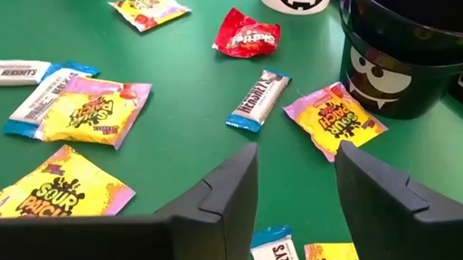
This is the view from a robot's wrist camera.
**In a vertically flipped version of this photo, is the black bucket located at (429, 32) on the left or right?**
Right

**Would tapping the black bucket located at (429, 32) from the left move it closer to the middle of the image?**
No

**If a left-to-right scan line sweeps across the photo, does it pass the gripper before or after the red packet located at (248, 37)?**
After

